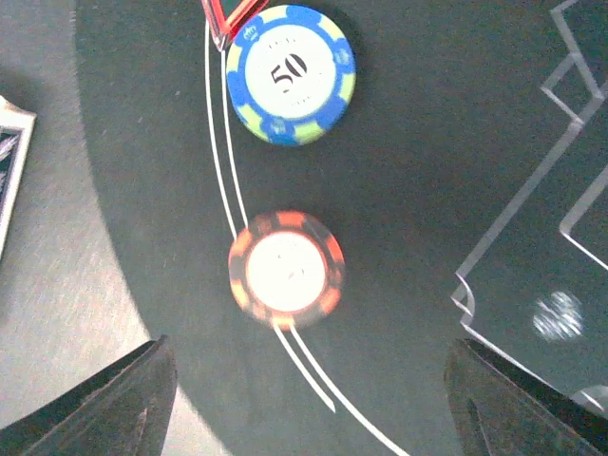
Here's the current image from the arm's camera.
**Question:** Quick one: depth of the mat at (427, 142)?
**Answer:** 5.2 inches.

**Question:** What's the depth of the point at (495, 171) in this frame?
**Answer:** 5.3 inches.

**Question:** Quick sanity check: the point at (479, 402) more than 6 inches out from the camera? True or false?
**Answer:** False.

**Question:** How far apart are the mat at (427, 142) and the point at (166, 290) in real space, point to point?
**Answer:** 4.3 inches.

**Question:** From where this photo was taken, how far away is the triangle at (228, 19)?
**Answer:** 4.7 inches.

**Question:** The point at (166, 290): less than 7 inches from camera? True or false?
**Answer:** True.

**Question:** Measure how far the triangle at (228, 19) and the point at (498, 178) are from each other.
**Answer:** 4.3 inches.

